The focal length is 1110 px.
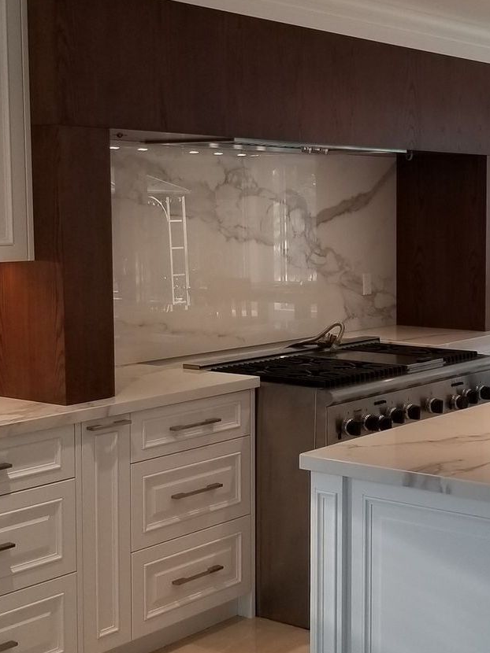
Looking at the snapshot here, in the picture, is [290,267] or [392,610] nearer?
[392,610]

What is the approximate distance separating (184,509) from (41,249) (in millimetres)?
1020

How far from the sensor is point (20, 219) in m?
3.51

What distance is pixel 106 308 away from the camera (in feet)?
12.0

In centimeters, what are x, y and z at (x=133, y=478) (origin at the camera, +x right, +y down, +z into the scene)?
(-36, 50, 363)

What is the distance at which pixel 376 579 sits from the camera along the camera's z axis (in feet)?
8.90

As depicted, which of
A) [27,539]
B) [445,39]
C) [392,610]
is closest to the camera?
[392,610]

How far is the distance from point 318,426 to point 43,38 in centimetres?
159

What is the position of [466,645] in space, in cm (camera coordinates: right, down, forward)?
(52, 75, 257)

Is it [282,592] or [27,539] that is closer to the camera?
[27,539]

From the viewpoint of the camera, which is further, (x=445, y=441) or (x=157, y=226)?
(x=157, y=226)

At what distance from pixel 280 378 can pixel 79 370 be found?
2.61 feet

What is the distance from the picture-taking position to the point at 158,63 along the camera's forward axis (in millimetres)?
3713

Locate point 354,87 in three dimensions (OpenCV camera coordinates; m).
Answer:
(0.45, -0.99, 4.56)

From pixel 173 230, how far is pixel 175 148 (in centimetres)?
33

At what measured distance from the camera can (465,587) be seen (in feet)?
8.42

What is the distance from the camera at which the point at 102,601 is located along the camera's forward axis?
356 centimetres

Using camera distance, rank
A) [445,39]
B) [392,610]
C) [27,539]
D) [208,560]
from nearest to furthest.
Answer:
[392,610] < [27,539] < [208,560] < [445,39]

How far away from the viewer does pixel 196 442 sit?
3.83m

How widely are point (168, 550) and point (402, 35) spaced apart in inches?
97.5

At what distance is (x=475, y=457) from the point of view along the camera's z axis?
2.69 meters

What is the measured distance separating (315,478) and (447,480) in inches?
16.4

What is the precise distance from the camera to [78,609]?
3485mm
